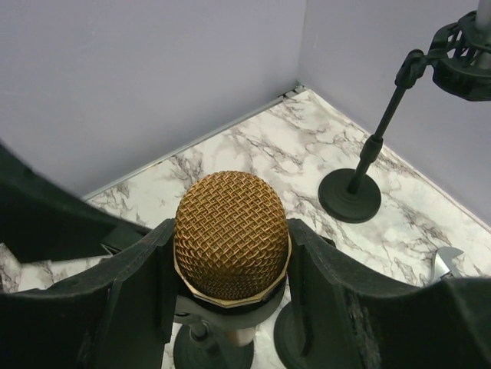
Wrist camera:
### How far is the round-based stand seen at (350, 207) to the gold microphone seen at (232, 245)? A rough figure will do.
Approximately 18 inches.

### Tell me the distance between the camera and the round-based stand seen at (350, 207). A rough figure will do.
Approximately 20 inches.

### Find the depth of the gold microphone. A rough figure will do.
Approximately 4 inches.

